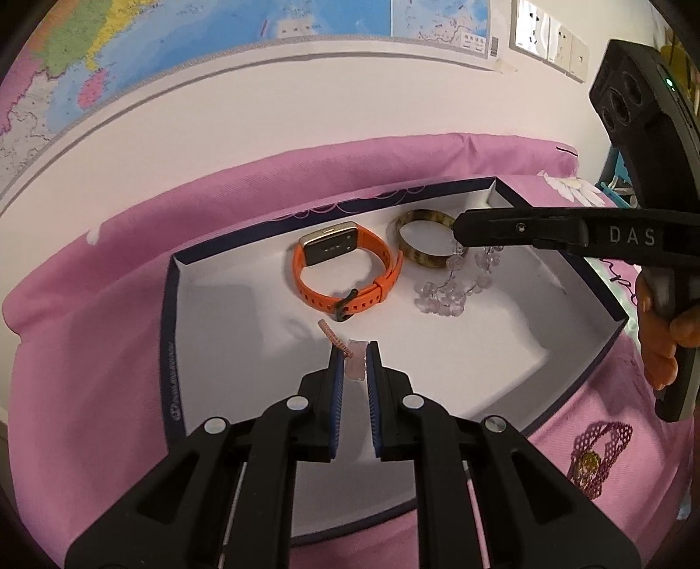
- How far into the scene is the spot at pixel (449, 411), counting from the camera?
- About 127 millimeters from the camera.
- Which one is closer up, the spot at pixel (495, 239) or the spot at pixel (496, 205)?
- The closer one is the spot at pixel (495, 239).
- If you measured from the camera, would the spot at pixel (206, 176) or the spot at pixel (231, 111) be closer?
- It's the spot at pixel (231, 111).
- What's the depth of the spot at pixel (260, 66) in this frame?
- It's 163 millimeters away.
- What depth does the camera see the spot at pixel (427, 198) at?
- I'd say 217 millimeters.
